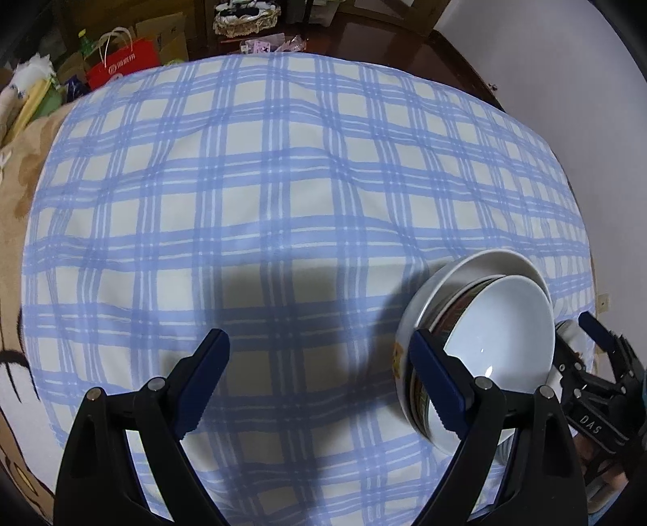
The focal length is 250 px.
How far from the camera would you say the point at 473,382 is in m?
0.067

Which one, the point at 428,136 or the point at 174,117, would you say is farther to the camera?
the point at 428,136

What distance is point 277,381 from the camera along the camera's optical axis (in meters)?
0.142

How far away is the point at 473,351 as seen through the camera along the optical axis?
0.446 feet

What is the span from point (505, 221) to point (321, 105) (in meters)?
0.223

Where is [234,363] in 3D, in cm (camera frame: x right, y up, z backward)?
(-5.4, -6.3, -14.2)

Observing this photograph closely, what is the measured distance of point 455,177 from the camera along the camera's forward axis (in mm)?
211

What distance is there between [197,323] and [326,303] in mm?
87

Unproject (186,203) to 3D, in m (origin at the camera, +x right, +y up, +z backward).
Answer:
(-0.098, 0.044, -0.160)

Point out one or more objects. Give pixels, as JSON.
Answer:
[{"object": "beige blanket", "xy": [16, 182]}]

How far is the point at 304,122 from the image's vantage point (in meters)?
0.182

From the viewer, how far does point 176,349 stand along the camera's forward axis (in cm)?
13.8

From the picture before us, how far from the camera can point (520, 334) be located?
0.133m

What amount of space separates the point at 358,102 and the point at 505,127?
0.255m

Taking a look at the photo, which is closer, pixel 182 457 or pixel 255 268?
pixel 182 457

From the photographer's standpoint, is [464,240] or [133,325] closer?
[133,325]

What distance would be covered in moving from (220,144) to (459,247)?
0.709ft

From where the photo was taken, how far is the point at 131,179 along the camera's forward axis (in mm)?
152
